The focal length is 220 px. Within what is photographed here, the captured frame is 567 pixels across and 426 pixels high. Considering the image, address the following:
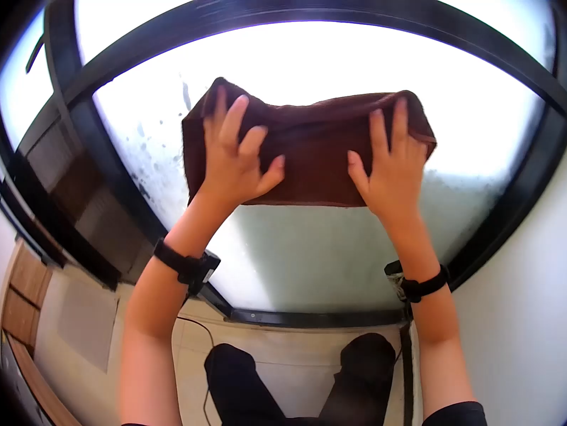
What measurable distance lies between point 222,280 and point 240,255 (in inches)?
6.30

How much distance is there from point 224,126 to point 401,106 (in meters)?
0.18

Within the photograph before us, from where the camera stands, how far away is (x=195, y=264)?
0.27 metres

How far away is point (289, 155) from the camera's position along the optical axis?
25.3cm

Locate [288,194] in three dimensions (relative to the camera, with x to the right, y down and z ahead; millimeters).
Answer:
(6, -25, 294)

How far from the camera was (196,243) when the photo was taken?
0.25m

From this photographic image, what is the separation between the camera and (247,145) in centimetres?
19.9

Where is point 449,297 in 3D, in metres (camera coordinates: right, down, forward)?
(0.242, 0.122, 0.231)

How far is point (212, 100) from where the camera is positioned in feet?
0.66

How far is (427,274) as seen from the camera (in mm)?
240

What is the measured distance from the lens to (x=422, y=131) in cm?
19.0

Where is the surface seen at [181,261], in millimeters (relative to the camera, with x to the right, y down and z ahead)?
(-127, 57, 242)

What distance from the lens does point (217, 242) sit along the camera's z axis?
26.26 inches

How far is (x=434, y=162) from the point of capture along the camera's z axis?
242 mm
